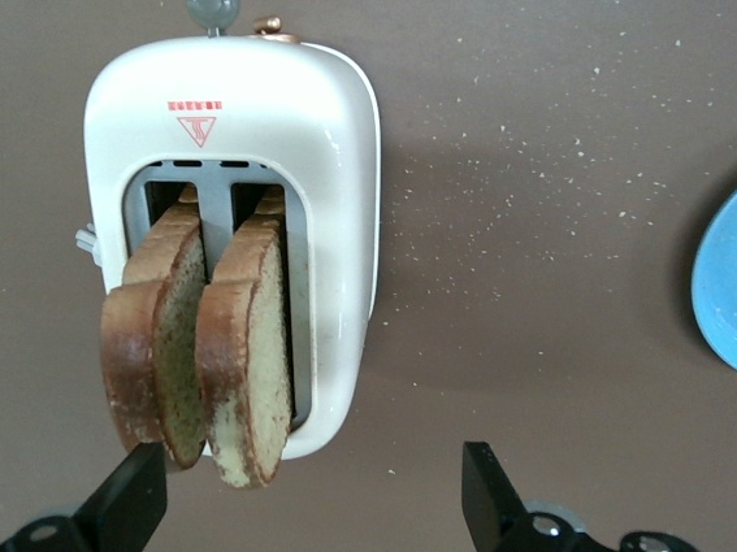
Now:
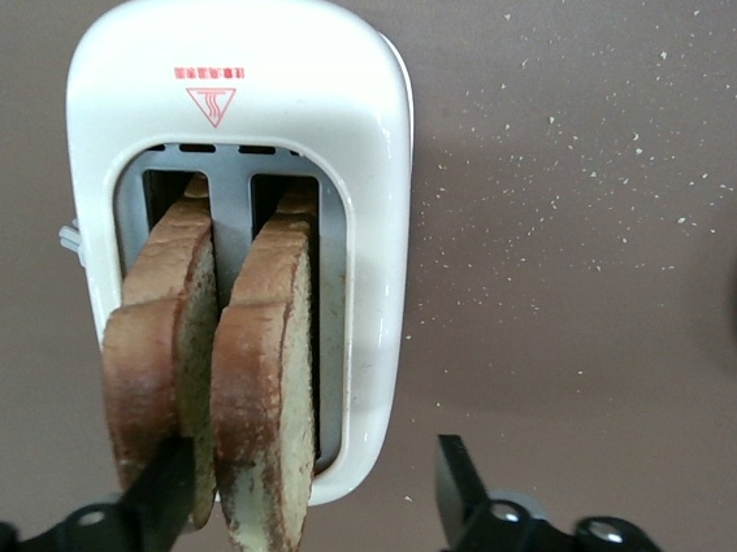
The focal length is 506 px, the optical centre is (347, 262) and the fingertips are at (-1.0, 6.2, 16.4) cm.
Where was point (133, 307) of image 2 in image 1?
[128, 286]
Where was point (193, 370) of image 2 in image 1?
[178, 340]
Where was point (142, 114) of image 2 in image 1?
[143, 138]
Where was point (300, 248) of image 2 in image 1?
[269, 241]
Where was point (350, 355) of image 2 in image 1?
[314, 328]
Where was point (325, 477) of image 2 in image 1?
[299, 432]
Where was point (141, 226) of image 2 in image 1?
[144, 227]
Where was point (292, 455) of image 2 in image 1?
[265, 404]
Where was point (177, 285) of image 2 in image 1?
[165, 270]
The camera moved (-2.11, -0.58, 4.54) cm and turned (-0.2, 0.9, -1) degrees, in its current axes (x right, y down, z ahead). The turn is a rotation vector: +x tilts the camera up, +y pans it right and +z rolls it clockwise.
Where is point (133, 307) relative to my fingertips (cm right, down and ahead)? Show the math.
In image 1: (128, 286)
Lens distortion: small
With the camera's turn undone = (128, 286) rotated by (0.2, -0.9, 1) degrees = (118, 280)
Shift in y = 280 - 307 = -27 px
Pixels from centre = 280 - 262 = 18 px
Depth = (focal length * move down - pixels from centre * move ahead) / shift = (506 * (-0.58) - 18 * 4.54) / (-27) = (-293.48 - 81.72) / (-27) = -375.2 / (-27) = 13.9 cm
Right of the camera = (x - centre x) * depth / focal length = (133 - 347) * 13.9 / 506 = -5.9 cm
Down from the camera = (y - centre y) * depth / focal length = (307 - 262) * 13.9 / 506 = 1.2 cm
Offset = (right, down, depth) - fingertips = (-5.9, 1.2, 13.9) - (-1.0, 6.2, 16.4) = (-4.9, -5.0, -2.5) cm
Is that point where the fingertips would close? no
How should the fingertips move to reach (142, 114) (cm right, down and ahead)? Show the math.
In image 1: (143, 138)
Lens distortion: small
With the camera's turn undone = (143, 138) rotated by (0.2, -0.9, 1) degrees = (136, 132)
Shift in y = 132 - 114 = 18 px
Pixels from centre = 132 - 262 = -130 px
Depth = (focal length * move down - pixels from centre * move ahead) / shift = (506 * (-0.58) - (-130) * 4.54) / 18 = (-293.48 - (-590.2)) / 18 = 296.72 / 18 = 16.5 cm
Right of the camera = (x - centre x) * depth / focal length = (142 - 347) * 16.5 / 506 = -6.7 cm
Down from the camera = (y - centre y) * depth / focal length = (114 - 262) * 16.5 / 506 = -4.8 cm
Offset = (right, down, depth) - fingertips = (-6.7, -4.8, 16.5) - (-1.0, 6.2, 16.4) = (-5.7, -11.0, 0.1) cm
Is that point where the fingertips would close? no
